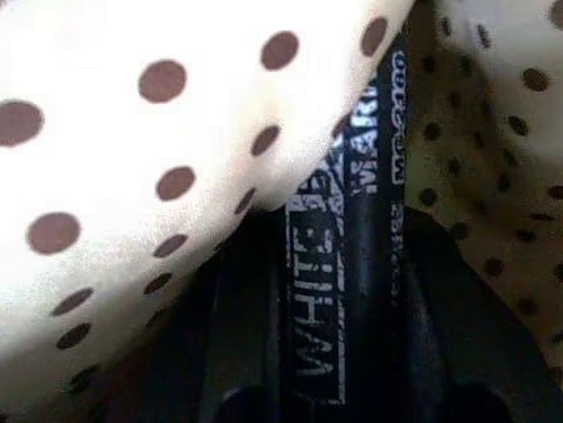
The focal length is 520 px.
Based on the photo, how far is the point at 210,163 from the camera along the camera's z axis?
62 millimetres

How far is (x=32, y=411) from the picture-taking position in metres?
0.076

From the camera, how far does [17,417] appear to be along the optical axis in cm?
7.5

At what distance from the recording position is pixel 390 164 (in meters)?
0.071

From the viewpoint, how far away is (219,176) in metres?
0.064

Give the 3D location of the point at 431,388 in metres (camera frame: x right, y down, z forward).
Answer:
(0.019, 0.022, 0.065)

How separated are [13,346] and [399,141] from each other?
56mm

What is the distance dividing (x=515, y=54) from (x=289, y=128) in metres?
0.035

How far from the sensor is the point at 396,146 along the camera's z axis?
7.0cm

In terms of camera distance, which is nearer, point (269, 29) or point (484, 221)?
point (269, 29)

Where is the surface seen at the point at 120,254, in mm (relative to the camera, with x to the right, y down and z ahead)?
(-19, 5, 63)

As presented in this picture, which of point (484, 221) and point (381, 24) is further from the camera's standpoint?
point (484, 221)

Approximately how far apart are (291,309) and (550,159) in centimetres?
4.8

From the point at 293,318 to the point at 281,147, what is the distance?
0.025 m

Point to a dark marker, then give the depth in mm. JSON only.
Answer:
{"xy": [347, 258], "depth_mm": 73}

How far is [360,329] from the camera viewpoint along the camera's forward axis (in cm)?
7.5

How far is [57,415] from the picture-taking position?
8.1cm
